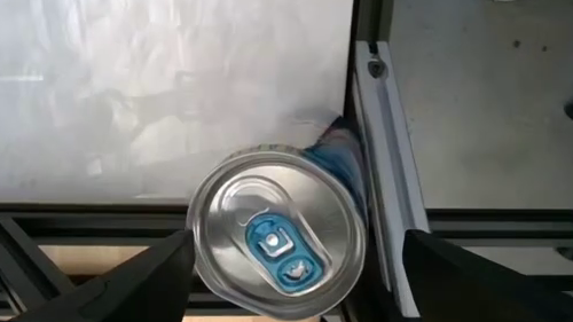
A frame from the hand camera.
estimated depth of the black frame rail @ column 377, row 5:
21.9 centimeters
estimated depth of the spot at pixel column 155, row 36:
21.1 centimeters
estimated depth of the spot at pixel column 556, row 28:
104.8 centimeters
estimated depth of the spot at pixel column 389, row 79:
21.1 centimeters
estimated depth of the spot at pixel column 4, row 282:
17.1 centimeters
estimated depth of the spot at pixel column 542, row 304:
6.4 centimeters
